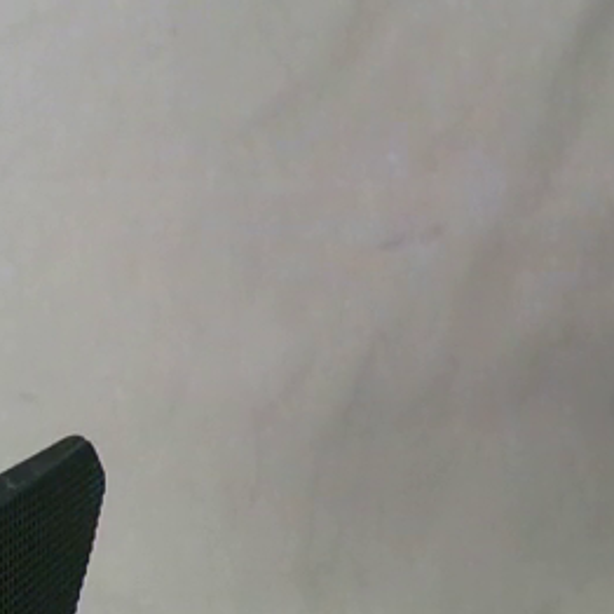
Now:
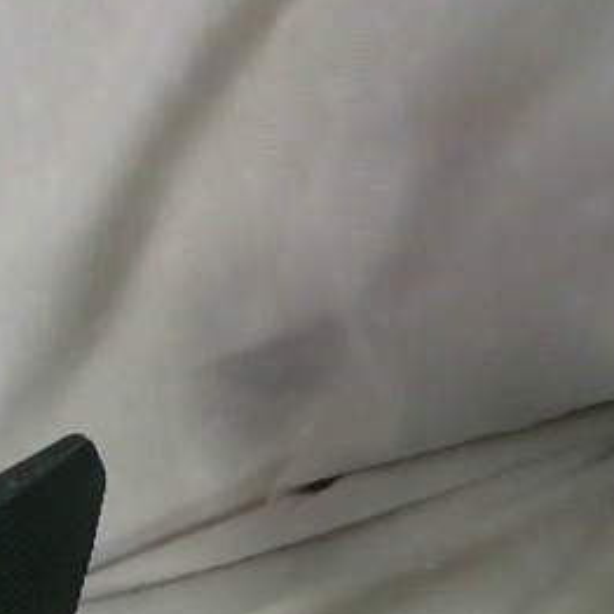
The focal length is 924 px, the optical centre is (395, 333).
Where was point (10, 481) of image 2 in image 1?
on the gripper
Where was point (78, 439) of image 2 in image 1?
on the gripper
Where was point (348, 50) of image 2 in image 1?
out of view
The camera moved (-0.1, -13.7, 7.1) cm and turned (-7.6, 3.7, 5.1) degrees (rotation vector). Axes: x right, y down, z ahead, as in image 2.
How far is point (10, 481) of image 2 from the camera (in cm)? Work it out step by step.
In image 1: it moves with the camera, so can't triangulate
Depth ≈ 12.4 cm
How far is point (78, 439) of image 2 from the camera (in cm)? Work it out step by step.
In image 1: it moves with the camera, so can't triangulate
Depth ≈ 14.5 cm
